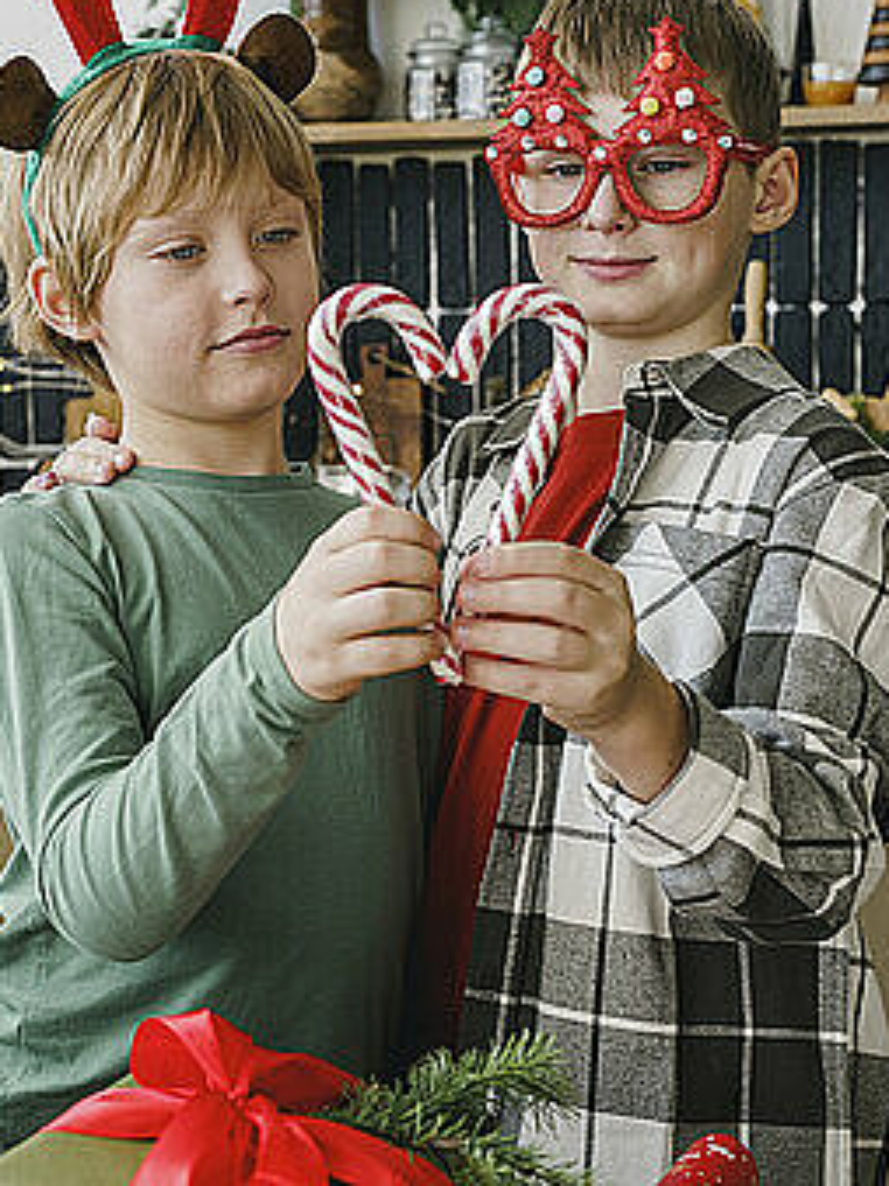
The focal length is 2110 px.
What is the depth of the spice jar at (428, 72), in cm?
270.6
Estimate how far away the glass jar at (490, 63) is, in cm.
266.8
